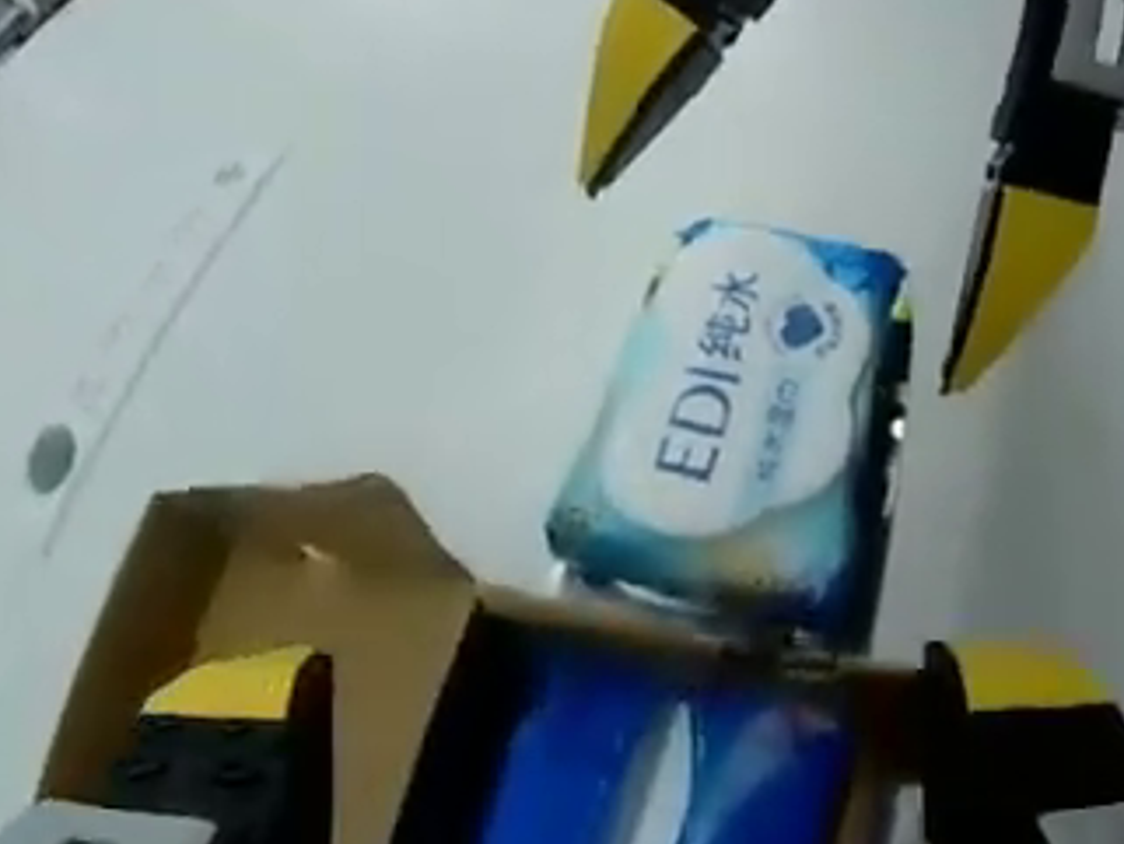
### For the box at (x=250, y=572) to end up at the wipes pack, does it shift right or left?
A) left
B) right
B

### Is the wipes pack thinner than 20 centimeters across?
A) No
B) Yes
B

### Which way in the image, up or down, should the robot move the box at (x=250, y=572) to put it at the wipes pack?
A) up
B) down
A

